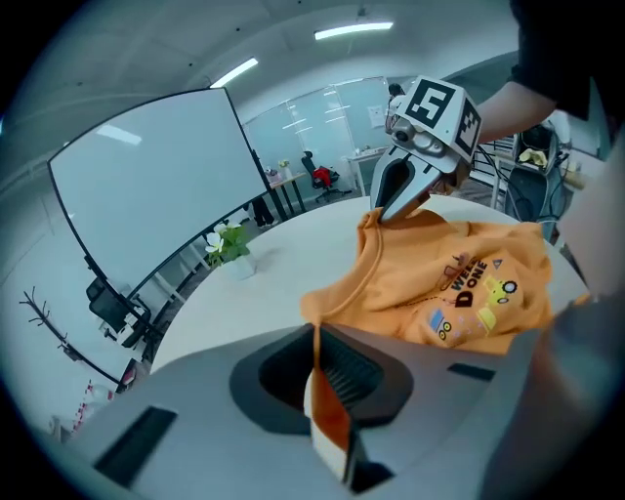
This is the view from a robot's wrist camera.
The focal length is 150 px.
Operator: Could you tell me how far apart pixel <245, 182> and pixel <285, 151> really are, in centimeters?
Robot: Approx. 279.1 cm.
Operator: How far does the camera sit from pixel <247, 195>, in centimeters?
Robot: Approx. 97.1 cm.
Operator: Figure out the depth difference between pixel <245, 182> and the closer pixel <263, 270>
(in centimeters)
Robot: Approx. 55.5 cm.
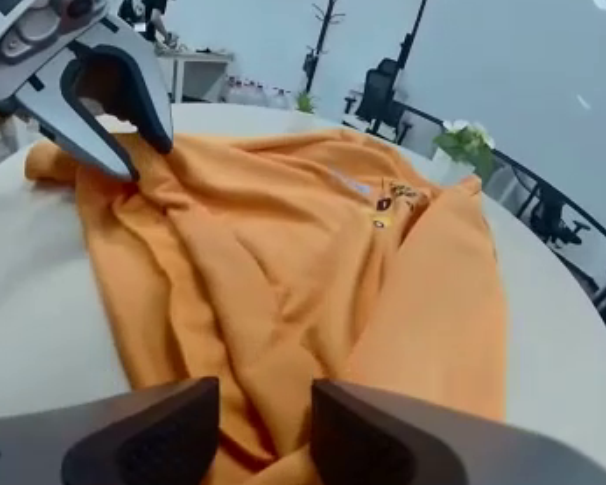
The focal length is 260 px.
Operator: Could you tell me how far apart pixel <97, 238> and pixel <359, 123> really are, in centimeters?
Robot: Approx. 254.7 cm.
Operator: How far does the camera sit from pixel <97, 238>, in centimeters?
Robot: Approx. 16.0 cm.
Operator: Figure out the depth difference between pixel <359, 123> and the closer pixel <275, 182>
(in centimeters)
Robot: Approx. 207.7 cm.
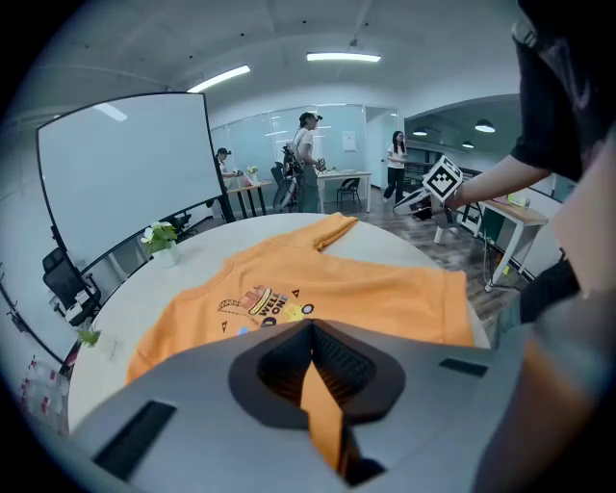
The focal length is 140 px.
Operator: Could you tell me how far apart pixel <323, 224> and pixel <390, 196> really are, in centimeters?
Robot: Approx. 349.7 cm.
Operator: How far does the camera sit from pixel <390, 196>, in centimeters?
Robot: Approx. 311.2 cm.
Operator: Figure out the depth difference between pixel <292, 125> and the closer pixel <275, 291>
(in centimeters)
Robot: Approx. 252.3 cm.
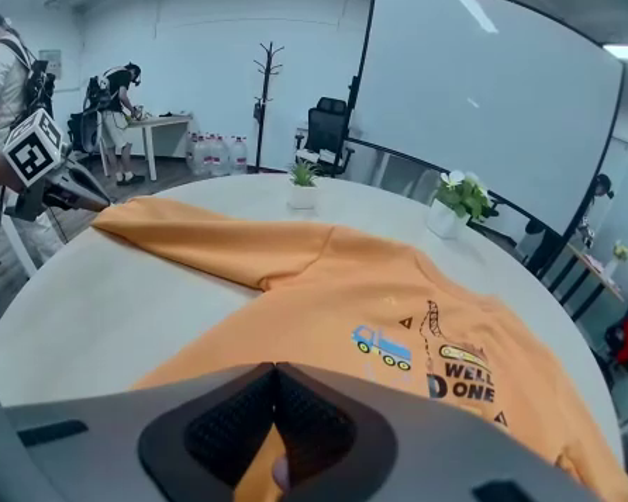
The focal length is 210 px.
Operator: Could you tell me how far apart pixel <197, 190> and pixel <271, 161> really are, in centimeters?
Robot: Approx. 273.9 cm.
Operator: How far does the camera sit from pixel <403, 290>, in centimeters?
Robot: Approx. 23.3 cm.
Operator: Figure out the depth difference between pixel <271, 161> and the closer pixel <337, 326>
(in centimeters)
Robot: Approx. 267.6 cm.
